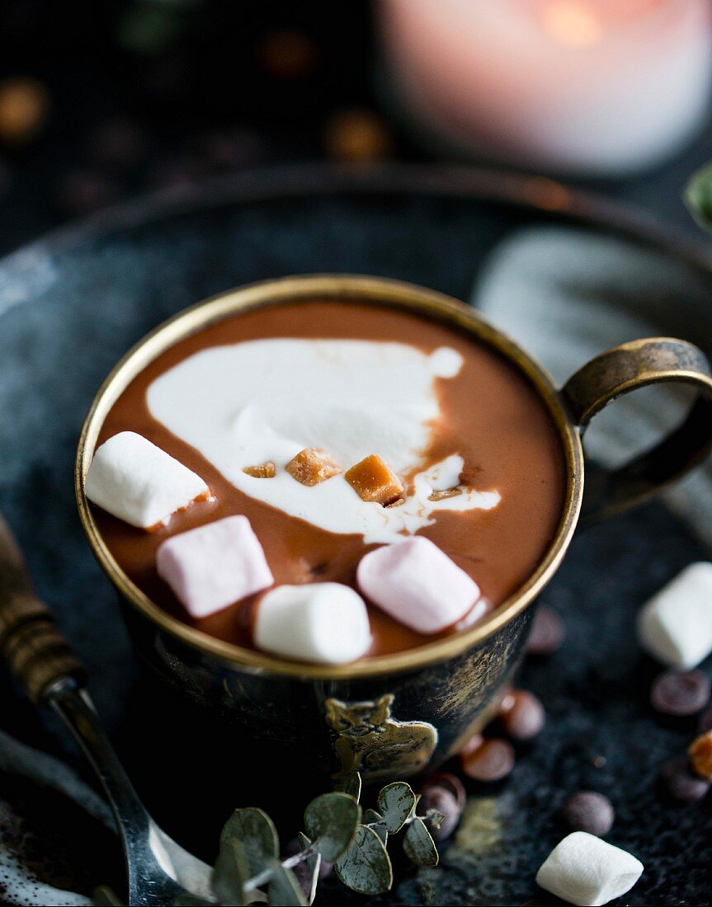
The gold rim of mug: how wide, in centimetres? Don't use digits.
eight centimetres
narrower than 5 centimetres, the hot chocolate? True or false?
false
